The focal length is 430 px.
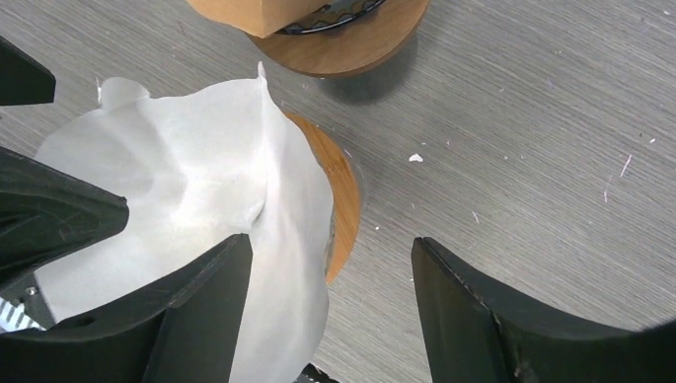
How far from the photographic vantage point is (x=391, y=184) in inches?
13.43

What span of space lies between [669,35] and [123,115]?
362mm

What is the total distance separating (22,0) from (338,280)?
37.9 cm

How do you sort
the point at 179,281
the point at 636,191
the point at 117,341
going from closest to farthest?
the point at 117,341, the point at 179,281, the point at 636,191

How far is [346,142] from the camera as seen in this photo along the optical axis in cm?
34.5

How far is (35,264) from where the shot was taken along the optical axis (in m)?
0.12

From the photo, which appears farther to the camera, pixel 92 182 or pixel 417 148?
pixel 417 148

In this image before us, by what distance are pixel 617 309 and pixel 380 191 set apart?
0.656 feet

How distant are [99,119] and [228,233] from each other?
5.4 cm

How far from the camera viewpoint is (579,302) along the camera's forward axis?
1.063 feet

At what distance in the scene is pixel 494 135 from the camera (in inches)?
12.88

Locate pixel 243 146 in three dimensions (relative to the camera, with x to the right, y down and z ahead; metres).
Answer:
(-0.030, -0.014, 0.134)

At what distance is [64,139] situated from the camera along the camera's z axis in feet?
0.44

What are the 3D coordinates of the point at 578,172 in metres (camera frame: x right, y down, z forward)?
(0.181, -0.014, 0.319)

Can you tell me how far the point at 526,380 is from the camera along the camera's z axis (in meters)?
0.06

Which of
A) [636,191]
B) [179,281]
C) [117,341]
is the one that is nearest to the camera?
[117,341]

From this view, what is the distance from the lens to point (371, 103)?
0.34 m

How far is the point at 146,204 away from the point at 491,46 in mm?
279

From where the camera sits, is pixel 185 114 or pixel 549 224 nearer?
pixel 185 114

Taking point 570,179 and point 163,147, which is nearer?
point 163,147

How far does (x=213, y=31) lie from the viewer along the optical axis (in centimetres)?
35.7

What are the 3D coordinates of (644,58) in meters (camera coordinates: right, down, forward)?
(0.223, -0.097, 0.308)

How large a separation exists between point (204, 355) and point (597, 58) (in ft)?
1.11
